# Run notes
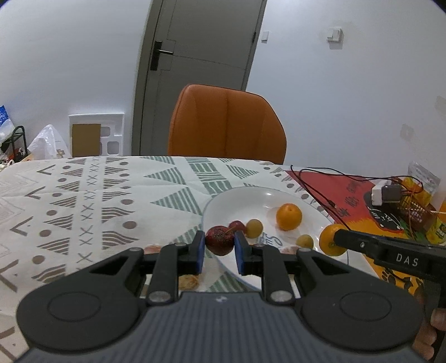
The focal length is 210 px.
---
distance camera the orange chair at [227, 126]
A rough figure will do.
around 0.75 m
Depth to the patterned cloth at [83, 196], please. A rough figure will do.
around 0.28 m
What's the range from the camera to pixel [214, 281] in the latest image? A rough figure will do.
around 0.21 m
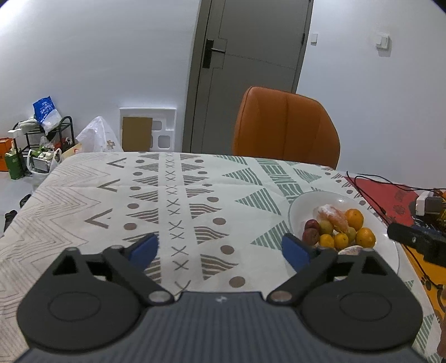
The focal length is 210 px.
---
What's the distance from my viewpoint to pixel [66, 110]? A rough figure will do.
around 1.30 m
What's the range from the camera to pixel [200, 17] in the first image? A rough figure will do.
around 1.18 m
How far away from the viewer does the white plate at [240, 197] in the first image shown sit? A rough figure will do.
around 0.32 m
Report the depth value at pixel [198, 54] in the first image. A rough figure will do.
around 1.35 m
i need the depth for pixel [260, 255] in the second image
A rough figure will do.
around 0.25 m
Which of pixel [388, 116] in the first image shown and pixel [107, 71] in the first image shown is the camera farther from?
pixel [107, 71] in the first image shown
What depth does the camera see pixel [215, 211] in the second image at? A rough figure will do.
around 0.31 m
